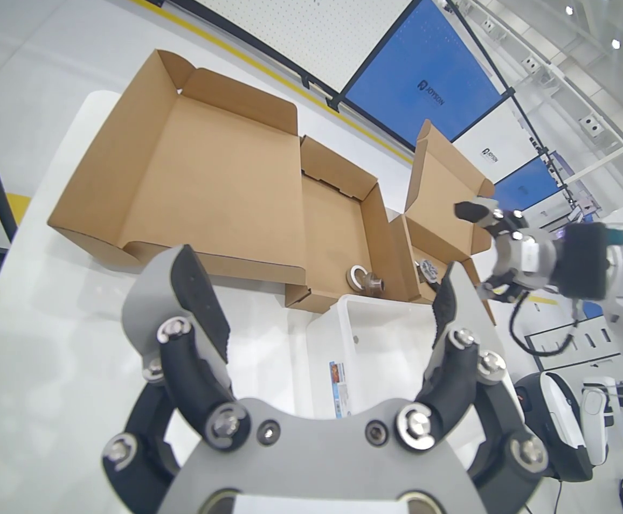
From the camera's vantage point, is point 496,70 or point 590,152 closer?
point 496,70

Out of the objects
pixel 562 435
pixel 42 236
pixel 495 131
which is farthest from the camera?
pixel 495 131

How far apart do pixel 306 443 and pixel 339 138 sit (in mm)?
2405

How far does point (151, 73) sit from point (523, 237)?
1.764ft

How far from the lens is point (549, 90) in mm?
3215

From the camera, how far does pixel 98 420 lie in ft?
0.717

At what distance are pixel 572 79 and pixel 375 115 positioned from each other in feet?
9.789

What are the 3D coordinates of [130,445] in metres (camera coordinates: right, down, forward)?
(-0.048, 0.050, 0.066)

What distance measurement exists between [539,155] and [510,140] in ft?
1.938

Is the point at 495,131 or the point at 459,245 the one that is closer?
the point at 459,245

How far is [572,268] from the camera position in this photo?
0.208 metres

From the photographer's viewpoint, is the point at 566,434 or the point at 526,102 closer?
the point at 566,434

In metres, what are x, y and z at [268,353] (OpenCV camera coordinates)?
(-0.056, 0.126, 0.338)

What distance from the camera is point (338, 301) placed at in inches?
13.13

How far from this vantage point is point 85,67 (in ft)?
3.580

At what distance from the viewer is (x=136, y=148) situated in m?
0.312

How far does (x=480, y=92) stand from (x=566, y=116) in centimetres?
200.5

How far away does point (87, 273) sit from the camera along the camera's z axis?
263mm

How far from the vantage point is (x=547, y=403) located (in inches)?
64.09

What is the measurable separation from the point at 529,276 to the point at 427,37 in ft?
8.384

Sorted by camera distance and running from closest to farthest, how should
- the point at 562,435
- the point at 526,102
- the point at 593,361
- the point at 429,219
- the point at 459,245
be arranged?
the point at 429,219
the point at 459,245
the point at 562,435
the point at 593,361
the point at 526,102

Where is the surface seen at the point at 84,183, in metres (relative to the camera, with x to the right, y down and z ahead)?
(-0.214, -0.069, 0.235)

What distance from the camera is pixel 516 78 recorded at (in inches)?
133.54
